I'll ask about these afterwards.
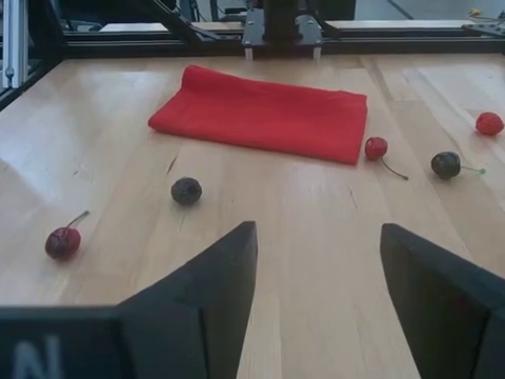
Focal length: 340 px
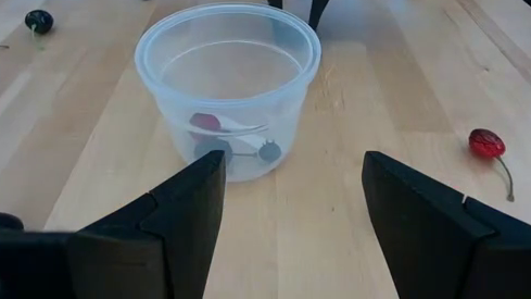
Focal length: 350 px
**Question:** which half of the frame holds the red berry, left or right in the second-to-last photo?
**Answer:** left

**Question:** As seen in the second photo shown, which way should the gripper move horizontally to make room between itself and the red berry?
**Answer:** left

